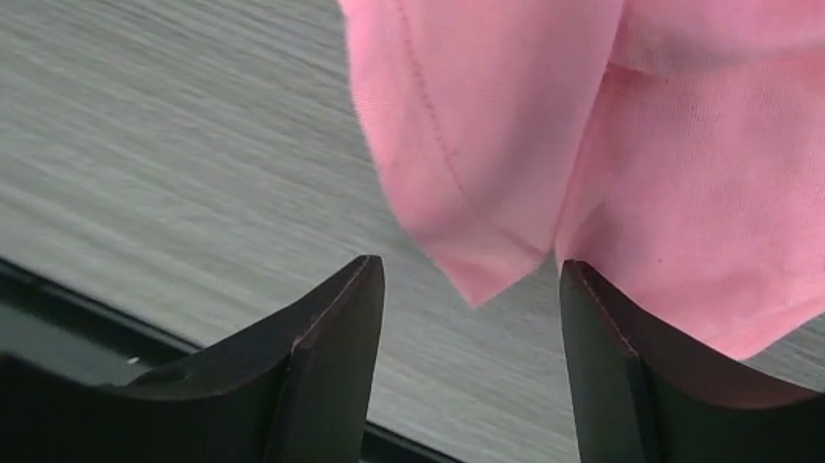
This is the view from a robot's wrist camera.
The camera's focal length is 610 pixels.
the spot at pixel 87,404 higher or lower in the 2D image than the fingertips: lower
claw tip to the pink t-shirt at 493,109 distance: 4 centimetres
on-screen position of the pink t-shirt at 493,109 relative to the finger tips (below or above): above
